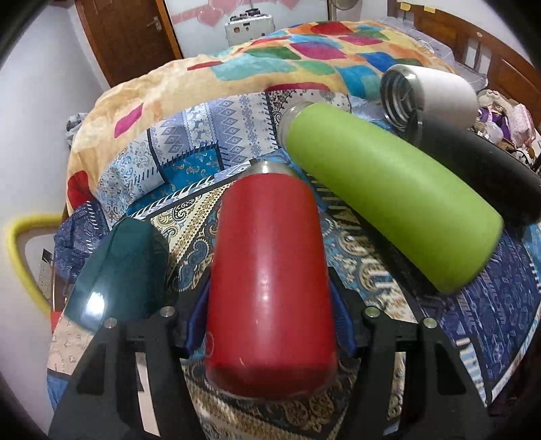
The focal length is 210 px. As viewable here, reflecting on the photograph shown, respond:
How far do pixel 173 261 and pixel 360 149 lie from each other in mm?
161

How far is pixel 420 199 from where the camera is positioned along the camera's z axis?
0.09 metres

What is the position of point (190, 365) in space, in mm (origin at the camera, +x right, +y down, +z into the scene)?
(-55, 101, 108)

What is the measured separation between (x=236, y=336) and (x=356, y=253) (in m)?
0.10

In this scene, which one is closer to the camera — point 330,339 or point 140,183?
point 330,339

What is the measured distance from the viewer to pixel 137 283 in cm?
10.1

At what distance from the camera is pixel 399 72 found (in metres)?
0.15

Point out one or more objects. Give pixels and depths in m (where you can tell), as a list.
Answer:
- green cup [389, 190]: 0.101 m
- red cup [271, 271]: 0.083 m
- white cup [436, 91]
- black cup [484, 169]

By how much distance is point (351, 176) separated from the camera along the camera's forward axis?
0.392ft

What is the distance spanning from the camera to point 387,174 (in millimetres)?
101

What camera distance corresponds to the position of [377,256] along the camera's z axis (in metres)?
0.13

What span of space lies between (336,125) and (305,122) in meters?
0.02

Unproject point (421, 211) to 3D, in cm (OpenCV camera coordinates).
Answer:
(7.8, -0.3, 8.8)

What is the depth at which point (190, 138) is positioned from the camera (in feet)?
1.01

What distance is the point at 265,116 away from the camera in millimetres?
349

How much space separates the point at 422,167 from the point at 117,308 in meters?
0.19

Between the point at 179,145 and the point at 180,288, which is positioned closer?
the point at 180,288

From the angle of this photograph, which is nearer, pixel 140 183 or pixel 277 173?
pixel 277 173
